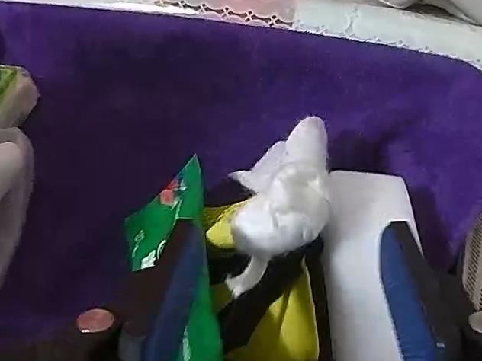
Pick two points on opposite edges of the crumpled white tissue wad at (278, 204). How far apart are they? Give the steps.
Actual size ≈ 2.6 cm
Opposite edges: (242, 204), (330, 206)
Apparent size = √((330 − 242)² + (206 − 204)²) = 88 px
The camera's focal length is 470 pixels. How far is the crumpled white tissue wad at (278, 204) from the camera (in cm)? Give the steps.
Distance = focal length × actual size / apparent size = 470 × 2.6 / 88 = 13.9 cm
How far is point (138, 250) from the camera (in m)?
0.192
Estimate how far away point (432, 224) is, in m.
0.175
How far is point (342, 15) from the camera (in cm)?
24.6
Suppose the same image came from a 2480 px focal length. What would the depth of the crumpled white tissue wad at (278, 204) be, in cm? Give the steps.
Distance = focal length × actual size / apparent size = 2480 × 2.6 / 88 = 73.3 cm
